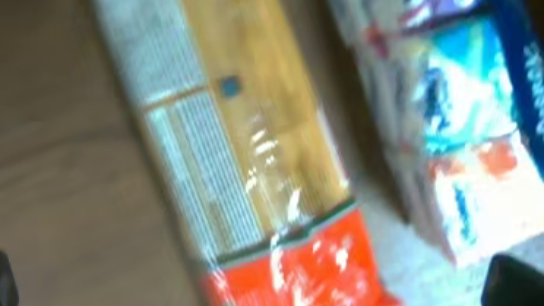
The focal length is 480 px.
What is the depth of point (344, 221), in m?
0.224
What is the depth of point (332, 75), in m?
0.254
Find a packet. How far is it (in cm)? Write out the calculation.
Pixel: (193, 28)
Edges: (133, 110), (297, 48)
Span in pixels = sqrt((297 - 133)^2 + (110 - 48)^2) = 175 px
Real span ≈ 8.3 cm
Distance = focal length * real span / span in pixels = 480 * 8.3 / 175 = 22.8 cm
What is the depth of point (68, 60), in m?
0.245
